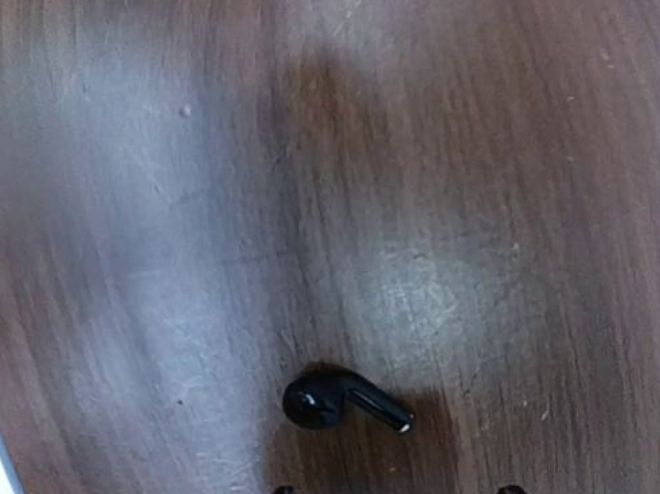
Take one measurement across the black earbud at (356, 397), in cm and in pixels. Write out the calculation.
Physical size ≈ 2.9 cm
Endpoints: (282, 396), (397, 399)
Size in pixels = sqrt((397 - 282)^2 + (399 - 396)^2) = 115 px
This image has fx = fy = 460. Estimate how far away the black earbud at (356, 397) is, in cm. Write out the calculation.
Depth = focal length * physical size / size in pixels = 460 * 2.9 / 115 = 11.6 cm
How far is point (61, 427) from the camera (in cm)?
10.3
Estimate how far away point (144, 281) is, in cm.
10.6
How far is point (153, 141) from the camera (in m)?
0.105
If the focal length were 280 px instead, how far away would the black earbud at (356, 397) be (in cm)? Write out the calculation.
Depth = focal length * physical size / size in pixels = 280 * 2.9 / 115 = 7.1 cm
